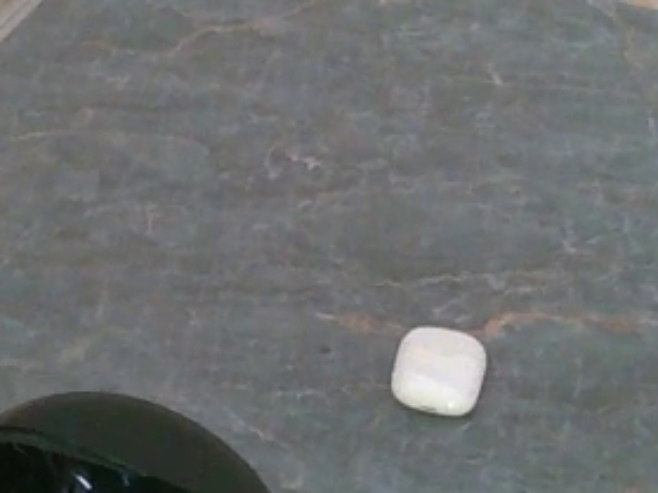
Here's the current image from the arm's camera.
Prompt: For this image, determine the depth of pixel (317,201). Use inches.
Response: 23in from the camera.

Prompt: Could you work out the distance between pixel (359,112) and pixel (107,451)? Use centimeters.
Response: About 53cm, straight-line.

